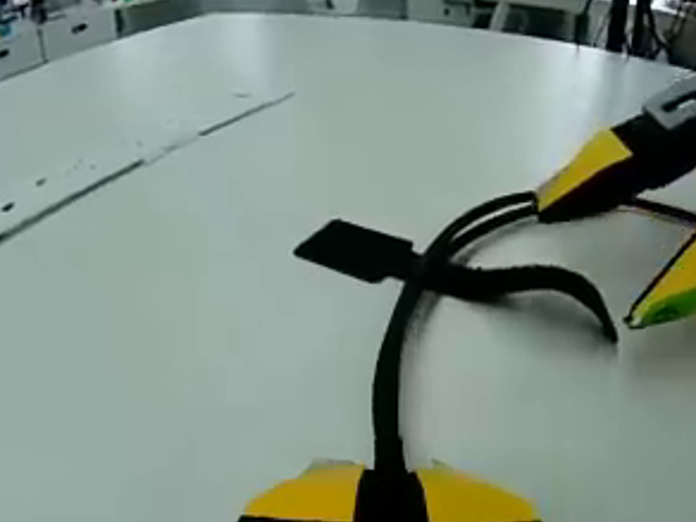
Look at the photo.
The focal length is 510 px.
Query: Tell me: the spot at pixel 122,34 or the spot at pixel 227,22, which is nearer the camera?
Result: The spot at pixel 227,22 is nearer.
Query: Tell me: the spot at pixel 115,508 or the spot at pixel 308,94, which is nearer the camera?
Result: The spot at pixel 115,508 is nearer.
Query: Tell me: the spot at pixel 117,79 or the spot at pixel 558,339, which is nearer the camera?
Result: The spot at pixel 558,339 is nearer.
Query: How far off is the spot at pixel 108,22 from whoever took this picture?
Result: Somewhere near 1.922 m.
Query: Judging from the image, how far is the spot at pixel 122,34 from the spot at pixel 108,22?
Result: Roughly 0.159 m.
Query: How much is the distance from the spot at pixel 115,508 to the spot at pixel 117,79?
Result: That's roughly 0.543 m.
